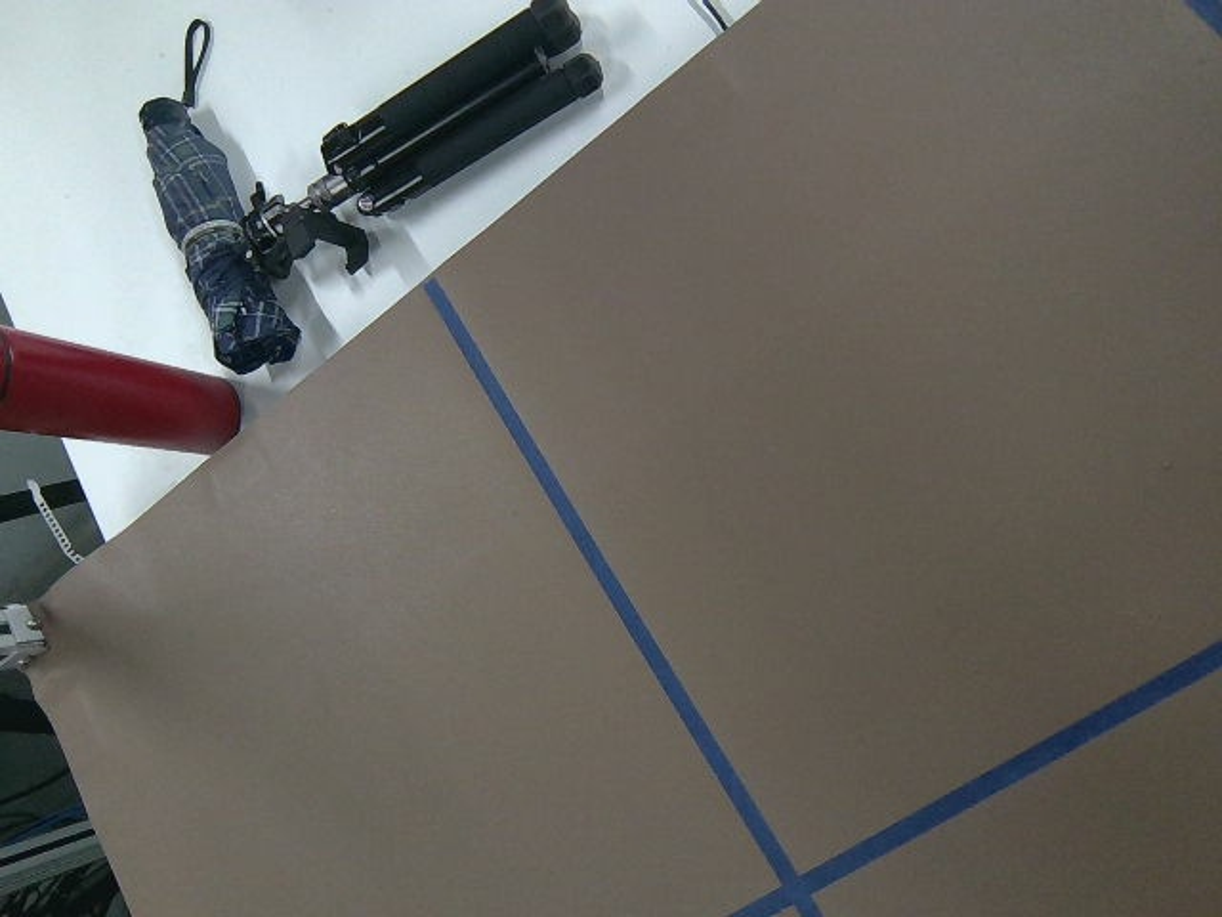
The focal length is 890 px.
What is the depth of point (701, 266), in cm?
49.0
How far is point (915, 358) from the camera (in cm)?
44.9
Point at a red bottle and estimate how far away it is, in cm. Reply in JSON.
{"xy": [96, 392], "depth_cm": 58.5}
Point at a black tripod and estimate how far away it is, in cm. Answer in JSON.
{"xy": [461, 104], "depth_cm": 61.9}
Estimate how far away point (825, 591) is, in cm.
45.5
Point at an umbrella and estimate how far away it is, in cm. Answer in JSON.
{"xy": [218, 266], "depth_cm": 66.4}
